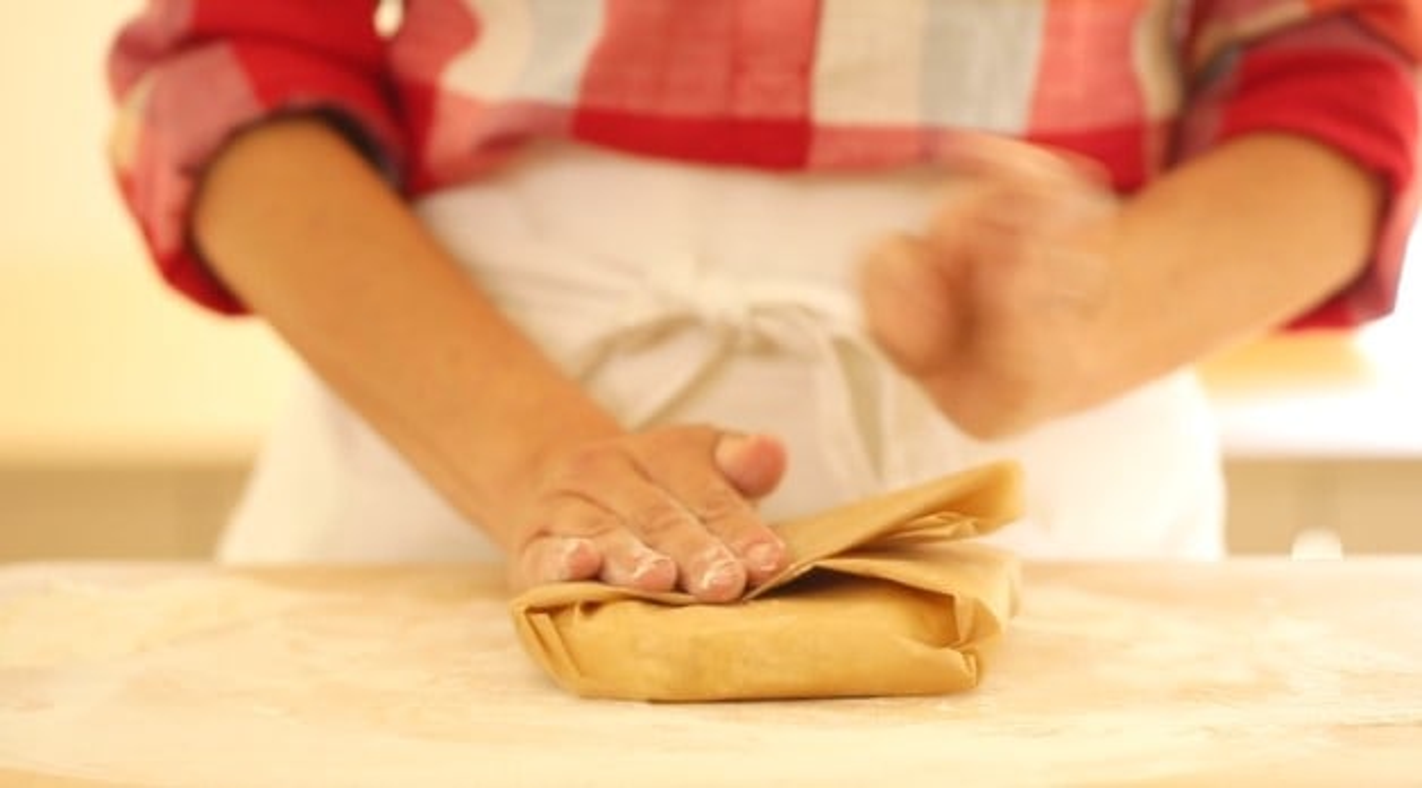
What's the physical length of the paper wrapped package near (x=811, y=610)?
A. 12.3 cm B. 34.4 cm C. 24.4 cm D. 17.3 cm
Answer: D
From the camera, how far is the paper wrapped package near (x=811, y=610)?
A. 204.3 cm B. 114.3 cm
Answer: B
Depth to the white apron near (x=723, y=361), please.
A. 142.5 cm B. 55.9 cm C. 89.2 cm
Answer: A
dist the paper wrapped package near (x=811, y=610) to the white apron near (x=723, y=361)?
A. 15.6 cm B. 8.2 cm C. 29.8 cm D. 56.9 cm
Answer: C
